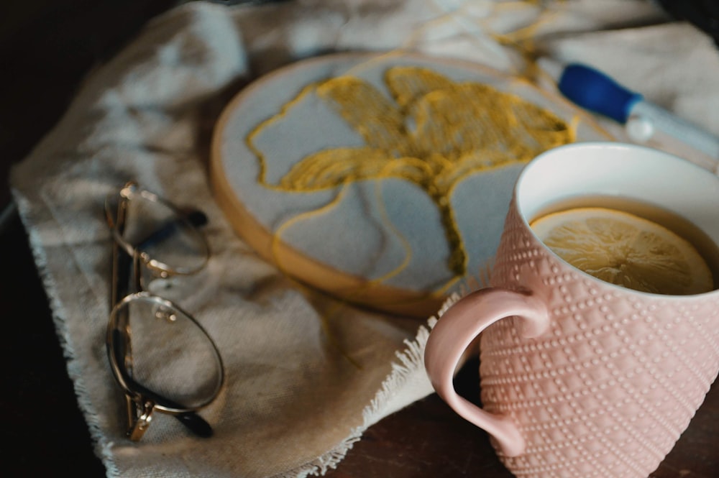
Q1. In terms of distance to the camera, which is greater: the lemon slice at 625,251 or the eyeglasses at 152,318? Answer in JSON.
A1. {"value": "eyeglasses"}

Q2. In terms of distance to the camera, which is greater: the spot at 685,44 or the eyeglass frame at 122,332? Answer in JSON.
A2. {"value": "spot at 685,44"}

Q3. In terms of distance to the camera, which is greater: the embroidery hoop at 362,205 or the spot at 324,8? Answer in JSON.
A3. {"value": "spot at 324,8"}

Q4. In terms of distance to the camera, which is greater: the spot at 338,358 or the spot at 530,46? Answer in JSON.
A4. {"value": "spot at 530,46"}

Q5. What's the 3D distance the lemon slice at 625,251 to the eyeglass frame at 122,332 (millimetres)? Answer in JSON.
A5. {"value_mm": 224}

